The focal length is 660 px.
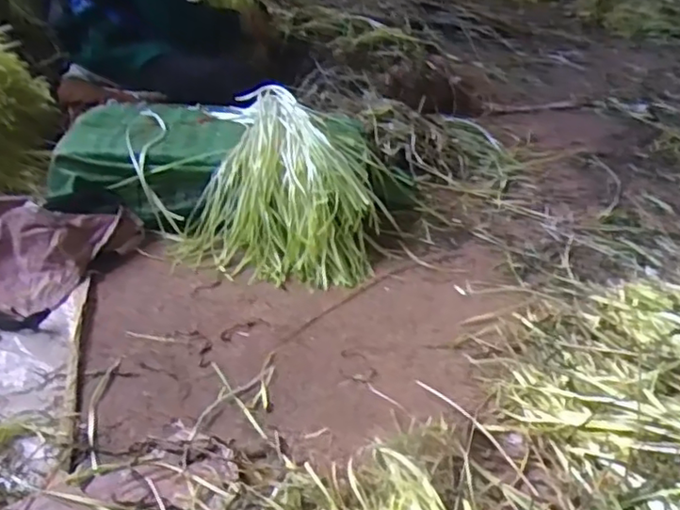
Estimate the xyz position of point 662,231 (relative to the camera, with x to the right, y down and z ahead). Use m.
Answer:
(0.738, -0.053, 1.502)

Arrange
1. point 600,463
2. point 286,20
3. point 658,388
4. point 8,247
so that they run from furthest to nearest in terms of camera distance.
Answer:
point 286,20, point 8,247, point 658,388, point 600,463

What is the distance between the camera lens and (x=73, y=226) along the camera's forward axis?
1225 millimetres

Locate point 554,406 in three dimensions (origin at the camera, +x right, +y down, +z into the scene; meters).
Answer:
(0.309, 0.218, 0.948)

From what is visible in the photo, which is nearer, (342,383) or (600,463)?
(600,463)

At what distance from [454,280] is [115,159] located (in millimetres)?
726

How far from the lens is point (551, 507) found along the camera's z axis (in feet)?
2.697

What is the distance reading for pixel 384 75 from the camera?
6.247ft

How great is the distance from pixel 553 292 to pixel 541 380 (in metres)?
0.301

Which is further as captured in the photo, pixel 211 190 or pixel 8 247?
pixel 211 190

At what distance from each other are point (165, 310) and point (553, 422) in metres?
0.662

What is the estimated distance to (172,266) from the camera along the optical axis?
1.254 m

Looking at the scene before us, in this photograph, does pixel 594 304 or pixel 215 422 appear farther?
pixel 594 304

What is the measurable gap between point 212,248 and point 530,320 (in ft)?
2.037

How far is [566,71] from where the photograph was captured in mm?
2613

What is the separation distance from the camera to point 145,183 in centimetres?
129.7

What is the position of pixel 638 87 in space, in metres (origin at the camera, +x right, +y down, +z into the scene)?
(1.108, -0.621, 2.442)

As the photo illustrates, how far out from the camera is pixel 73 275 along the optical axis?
120.0 centimetres

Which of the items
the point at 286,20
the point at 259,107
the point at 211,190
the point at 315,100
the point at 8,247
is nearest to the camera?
the point at 8,247

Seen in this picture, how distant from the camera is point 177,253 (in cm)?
132.6

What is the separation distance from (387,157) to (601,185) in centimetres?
56.7

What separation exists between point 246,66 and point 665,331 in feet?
4.473

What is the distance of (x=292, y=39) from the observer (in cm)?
200.5
